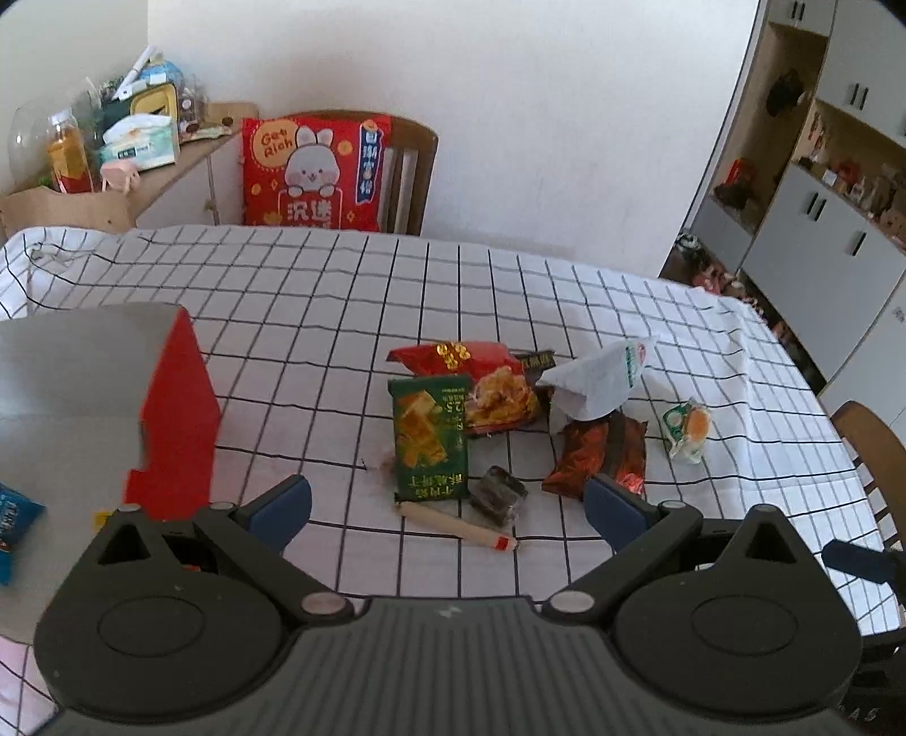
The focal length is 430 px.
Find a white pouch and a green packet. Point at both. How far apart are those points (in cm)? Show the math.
White pouch: at (600, 380), depth ≈ 29.6 cm
Green packet: at (431, 439), depth ≈ 26.7 cm
Offset in the image plane ≈ 12.6 cm
Depth offset = 29.6 − 26.7 = 2.9 cm
Total distance = √(offset in the image plane² + depth offset²) = √(12.6² + 2.9²) = 12.9 cm
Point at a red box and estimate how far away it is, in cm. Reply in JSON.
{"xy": [181, 418], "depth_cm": 21.8}
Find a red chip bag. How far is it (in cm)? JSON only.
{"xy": [492, 385], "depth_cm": 29.2}
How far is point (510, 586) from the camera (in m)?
0.249
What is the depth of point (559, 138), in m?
0.960
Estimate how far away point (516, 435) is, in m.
0.332
